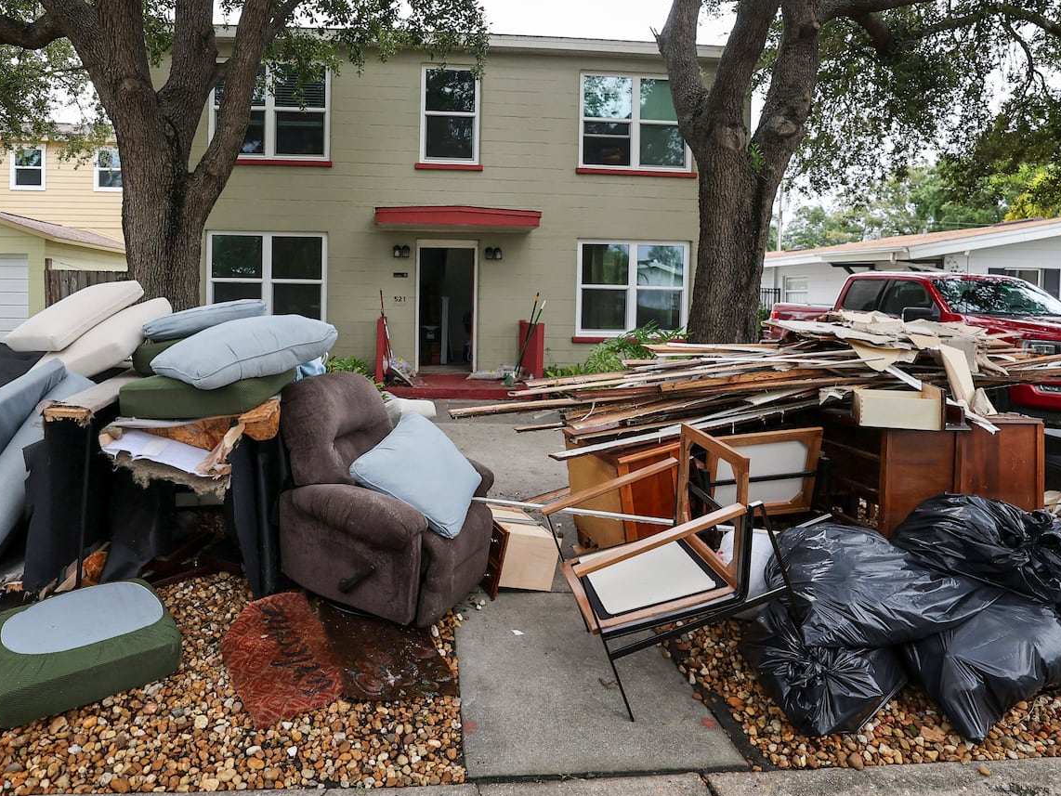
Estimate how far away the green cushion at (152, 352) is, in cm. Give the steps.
Endpoints: (175, 338), (144, 375)
Real size: about 26.6 cm
Size in pixels = sqrt((175 - 144)^2 + (375 - 338)^2) = 48 px
Focal length: about 750 px
Distance = focal length * real size / size in pixels = 750 * 26.6 / 48 = 415.6 cm
